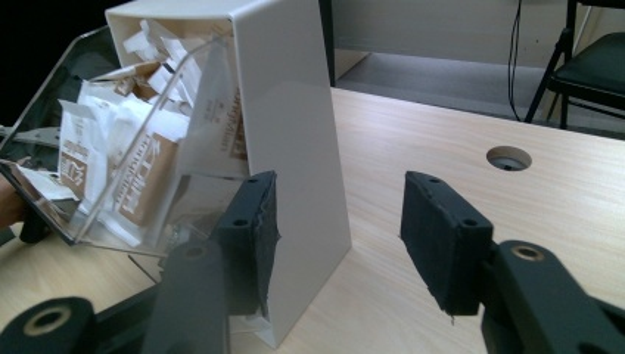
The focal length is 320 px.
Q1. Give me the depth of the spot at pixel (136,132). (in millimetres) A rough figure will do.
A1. Roughly 164 millimeters.

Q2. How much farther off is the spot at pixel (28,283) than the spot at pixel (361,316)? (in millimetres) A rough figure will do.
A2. by 100 millimeters

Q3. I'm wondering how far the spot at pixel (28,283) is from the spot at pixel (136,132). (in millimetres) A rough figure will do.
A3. Best guess: 368 millimeters.

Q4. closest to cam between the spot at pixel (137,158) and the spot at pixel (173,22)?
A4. The spot at pixel (137,158) is the nearer one.

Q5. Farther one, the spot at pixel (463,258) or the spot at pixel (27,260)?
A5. The spot at pixel (27,260) is deeper.

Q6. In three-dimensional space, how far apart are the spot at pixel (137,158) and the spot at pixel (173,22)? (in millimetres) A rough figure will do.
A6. Somewhere around 100 millimeters.

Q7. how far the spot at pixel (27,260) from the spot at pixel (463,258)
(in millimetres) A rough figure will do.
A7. Straight line: 538 millimeters.

